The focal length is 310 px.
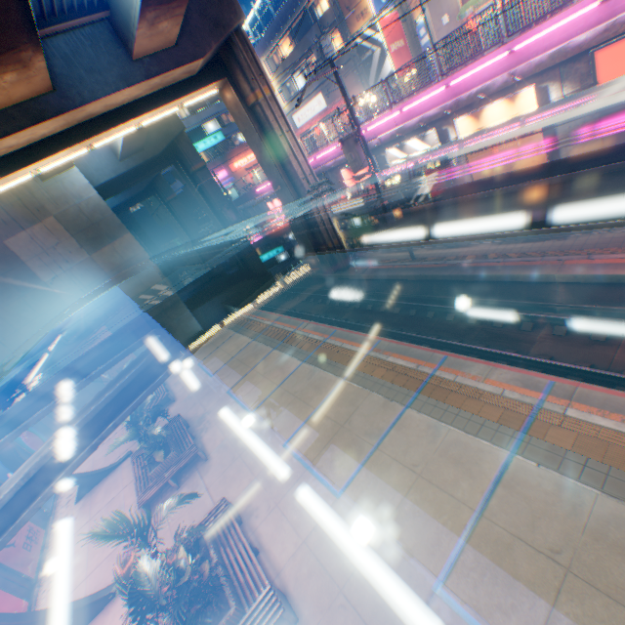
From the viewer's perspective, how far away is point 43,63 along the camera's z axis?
33.4 ft

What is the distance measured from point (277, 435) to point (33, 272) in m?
19.4

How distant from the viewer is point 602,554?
5.20m

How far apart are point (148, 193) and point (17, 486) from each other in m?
43.8

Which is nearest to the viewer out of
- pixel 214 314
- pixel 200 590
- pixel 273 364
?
pixel 214 314

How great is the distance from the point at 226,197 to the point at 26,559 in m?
27.3

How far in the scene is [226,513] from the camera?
900cm

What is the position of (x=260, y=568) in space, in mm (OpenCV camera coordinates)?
(-1207, 5922, 7219)

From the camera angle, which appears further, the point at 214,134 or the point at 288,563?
the point at 214,134

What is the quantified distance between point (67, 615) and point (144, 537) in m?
4.41

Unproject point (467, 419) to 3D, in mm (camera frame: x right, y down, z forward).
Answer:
(4110, 2839, 8297)

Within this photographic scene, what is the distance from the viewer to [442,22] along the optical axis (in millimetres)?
19297

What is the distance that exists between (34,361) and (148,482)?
8.30 m

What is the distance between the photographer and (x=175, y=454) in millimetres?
12352

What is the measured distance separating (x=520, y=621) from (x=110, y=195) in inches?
1279

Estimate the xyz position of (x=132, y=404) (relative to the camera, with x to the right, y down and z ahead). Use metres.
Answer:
(-1.56, 0.80, 2.70)

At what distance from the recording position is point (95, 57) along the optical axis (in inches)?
481

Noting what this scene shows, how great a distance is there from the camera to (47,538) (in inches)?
523

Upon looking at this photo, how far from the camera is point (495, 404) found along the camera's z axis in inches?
324

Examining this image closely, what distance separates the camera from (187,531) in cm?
821

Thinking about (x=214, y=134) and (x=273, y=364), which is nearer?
(x=273, y=364)

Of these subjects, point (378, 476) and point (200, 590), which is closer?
point (200, 590)

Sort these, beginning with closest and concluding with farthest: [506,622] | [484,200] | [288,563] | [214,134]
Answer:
[484,200] → [506,622] → [288,563] → [214,134]
